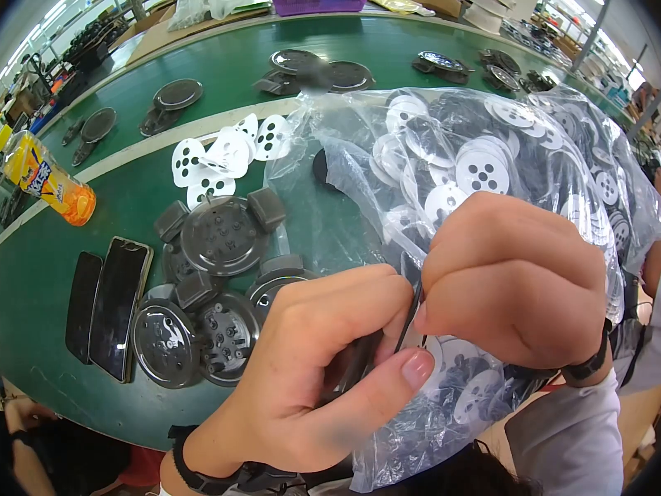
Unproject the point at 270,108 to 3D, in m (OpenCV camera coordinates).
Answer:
(-0.084, -0.196, 0.315)

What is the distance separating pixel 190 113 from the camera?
0.336 metres

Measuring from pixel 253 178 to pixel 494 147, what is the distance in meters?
0.283

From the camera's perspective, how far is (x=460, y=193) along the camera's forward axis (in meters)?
0.230

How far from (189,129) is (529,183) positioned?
17.67 inches

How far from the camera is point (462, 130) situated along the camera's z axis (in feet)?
0.820

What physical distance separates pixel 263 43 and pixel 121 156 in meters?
0.581

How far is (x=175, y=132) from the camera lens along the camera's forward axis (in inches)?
11.81

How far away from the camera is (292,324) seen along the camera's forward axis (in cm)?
8.2

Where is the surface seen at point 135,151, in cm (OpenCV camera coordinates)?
(-30.6, -15.0, 29.0)

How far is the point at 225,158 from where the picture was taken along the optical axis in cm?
27.6

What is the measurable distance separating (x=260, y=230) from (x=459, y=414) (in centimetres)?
26.6

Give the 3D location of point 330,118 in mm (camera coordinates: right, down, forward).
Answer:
(1, -144, 259)

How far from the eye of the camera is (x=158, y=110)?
30.6 centimetres

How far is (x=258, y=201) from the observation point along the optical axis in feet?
0.801

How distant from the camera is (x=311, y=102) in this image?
257 millimetres

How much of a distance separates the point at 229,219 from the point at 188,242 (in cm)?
4.8
